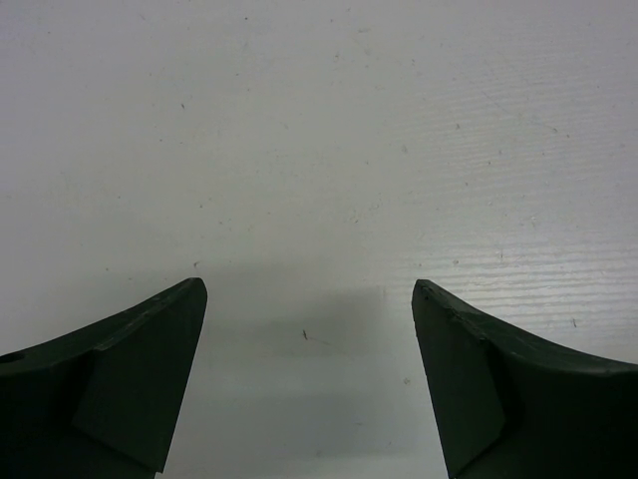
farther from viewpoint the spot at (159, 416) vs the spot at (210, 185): the spot at (210, 185)
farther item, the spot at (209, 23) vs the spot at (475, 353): the spot at (209, 23)
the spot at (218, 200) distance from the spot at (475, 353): 0.16 meters
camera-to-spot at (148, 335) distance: 0.10 meters
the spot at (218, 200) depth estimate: 0.22 meters
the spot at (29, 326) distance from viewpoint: 0.21 meters
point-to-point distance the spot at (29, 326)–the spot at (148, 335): 0.16 meters
